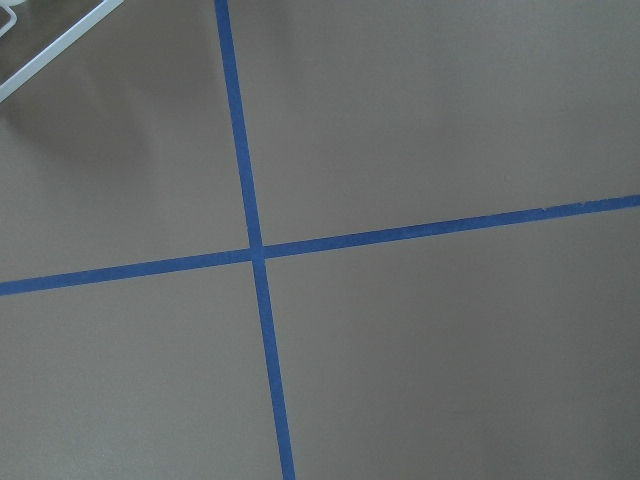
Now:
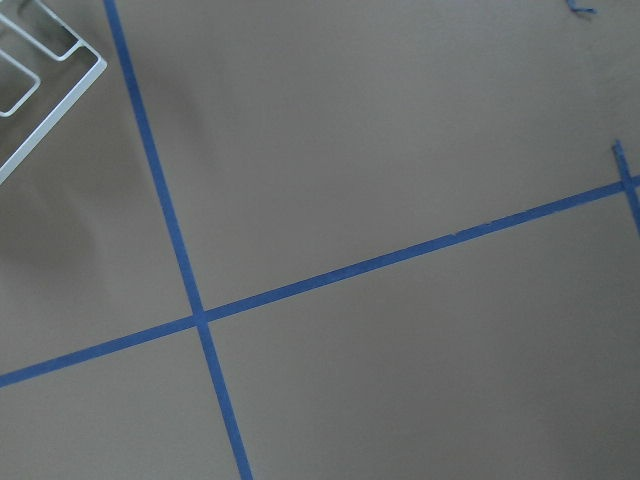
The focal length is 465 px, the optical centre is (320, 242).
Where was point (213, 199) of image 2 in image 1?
[291, 123]
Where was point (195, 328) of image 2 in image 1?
[250, 263]
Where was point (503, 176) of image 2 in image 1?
[609, 154]
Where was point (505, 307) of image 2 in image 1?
[580, 294]
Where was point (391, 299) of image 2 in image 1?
[464, 267]
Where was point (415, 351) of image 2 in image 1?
[478, 325]
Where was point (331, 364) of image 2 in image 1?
[389, 324]
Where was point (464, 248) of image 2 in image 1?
[552, 225]
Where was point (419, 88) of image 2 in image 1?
[541, 38]
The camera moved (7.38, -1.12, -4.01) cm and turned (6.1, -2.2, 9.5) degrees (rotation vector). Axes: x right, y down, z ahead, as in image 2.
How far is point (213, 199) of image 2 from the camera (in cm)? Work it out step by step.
Match in image 1: (291, 123)
Lens distortion: small
Corrected for the turn = (291, 123) rotated by (-6.1, 2.2, -9.5) degrees = (294, 179)
Disparity in x = 294 - 213 = 81 px
Pixels from centre = 294 - 320 = -26 px
Depth = (focal length * move right - pixels from centre * move ahead) / disparity = (465 * 7.38 - (-26) * (-4.01)) / 81 = (3431.7 - 104.26) / 81 = 3327.44 / 81 = 41.1 cm
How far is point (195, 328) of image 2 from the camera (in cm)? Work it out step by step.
Match in image 1: (250, 263)
Lens distortion: small
Corrected for the turn = (250, 263) rotated by (-6.1, 2.2, -9.5) degrees = (276, 323)
Disparity in x = 276 - 195 = 81 px
Pixels from centre = 276 - 320 = -44 px
Depth = (focal length * move right - pixels from centre * move ahead) / disparity = (465 * 7.38 - (-44) * (-4.01)) / 81 = (3431.7 - 176.44) / 81 = 3255.26 / 81 = 40.2 cm
